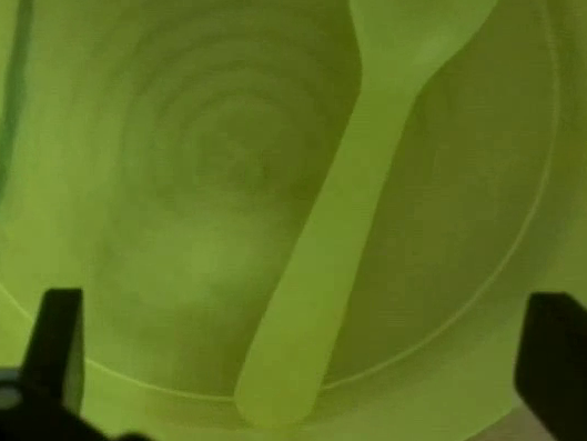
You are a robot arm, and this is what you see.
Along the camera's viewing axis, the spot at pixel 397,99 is 19cm out.
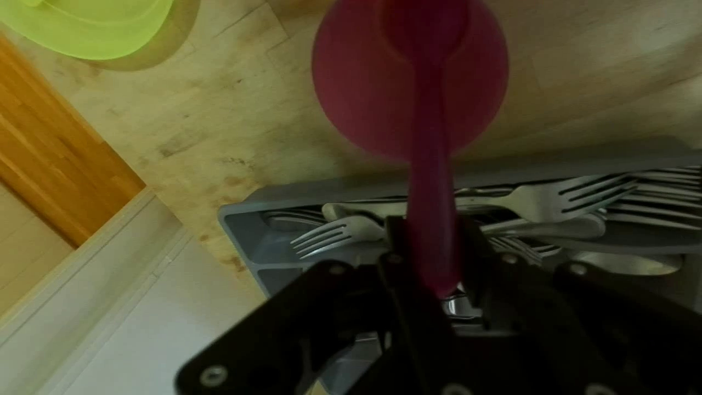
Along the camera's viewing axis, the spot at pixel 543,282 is 11cm out.
